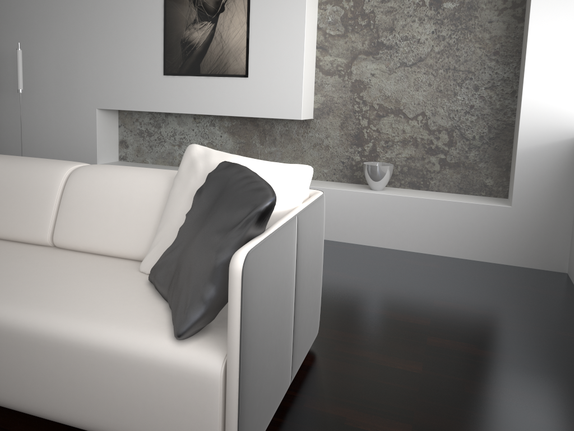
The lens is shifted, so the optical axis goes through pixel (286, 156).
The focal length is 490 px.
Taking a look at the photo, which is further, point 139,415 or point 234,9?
point 234,9

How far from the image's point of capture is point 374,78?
3675mm

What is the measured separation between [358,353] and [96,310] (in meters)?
1.09

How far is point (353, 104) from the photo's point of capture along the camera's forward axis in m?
3.75

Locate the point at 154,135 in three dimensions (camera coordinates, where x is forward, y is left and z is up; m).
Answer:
(4.39, 1.17, 0.18)

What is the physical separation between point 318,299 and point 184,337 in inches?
31.7

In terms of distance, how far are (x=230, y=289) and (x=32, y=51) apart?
159 inches

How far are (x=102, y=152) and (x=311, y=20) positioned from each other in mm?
2166

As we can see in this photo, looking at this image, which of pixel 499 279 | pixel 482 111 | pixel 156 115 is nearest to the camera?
pixel 499 279

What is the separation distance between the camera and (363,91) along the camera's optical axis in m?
3.71

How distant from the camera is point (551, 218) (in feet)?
10.2

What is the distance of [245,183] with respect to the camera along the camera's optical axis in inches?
59.6

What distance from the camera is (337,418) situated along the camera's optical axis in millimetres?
1625

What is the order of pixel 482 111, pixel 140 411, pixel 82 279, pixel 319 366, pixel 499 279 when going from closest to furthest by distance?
1. pixel 140 411
2. pixel 82 279
3. pixel 319 366
4. pixel 499 279
5. pixel 482 111

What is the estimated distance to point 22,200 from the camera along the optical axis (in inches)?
85.0

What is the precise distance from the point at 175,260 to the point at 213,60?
2.46 m

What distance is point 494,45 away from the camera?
3.37m

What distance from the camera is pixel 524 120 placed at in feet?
10.2

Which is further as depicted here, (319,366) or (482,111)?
(482,111)

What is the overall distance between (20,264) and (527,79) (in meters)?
2.92

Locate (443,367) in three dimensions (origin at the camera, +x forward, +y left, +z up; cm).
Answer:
(196, -62, -84)

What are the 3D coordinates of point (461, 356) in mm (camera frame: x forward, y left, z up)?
(2051, -725, -829)
